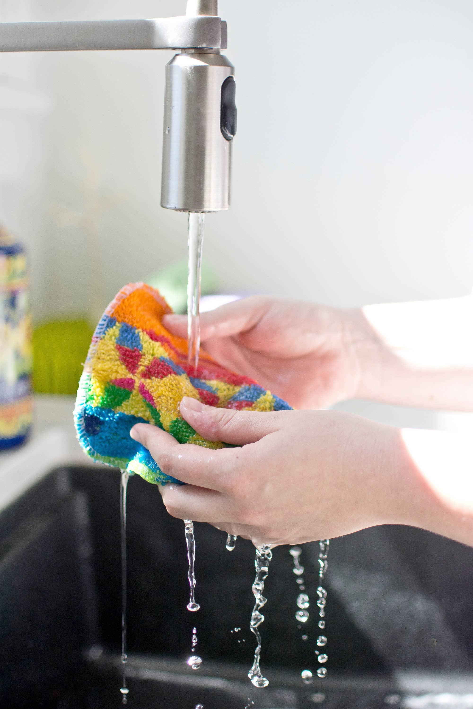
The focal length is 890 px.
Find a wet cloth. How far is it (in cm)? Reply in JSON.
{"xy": [150, 385], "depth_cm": 54.8}
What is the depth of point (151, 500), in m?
0.810
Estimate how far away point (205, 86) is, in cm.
47.3
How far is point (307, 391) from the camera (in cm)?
72.0
